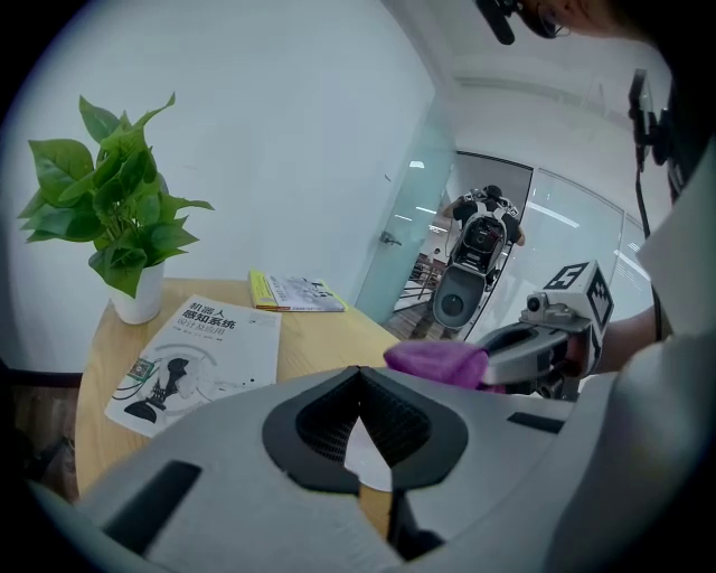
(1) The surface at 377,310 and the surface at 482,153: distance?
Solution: 2.22 m
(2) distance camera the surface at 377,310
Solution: 1.73 m
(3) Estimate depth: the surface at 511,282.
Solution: 1.45 m
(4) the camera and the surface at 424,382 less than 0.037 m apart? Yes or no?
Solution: no
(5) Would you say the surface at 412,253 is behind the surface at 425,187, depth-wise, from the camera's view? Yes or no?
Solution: yes
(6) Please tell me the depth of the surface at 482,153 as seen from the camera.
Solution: 1.40 m
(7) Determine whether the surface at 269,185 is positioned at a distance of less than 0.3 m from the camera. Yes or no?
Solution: no
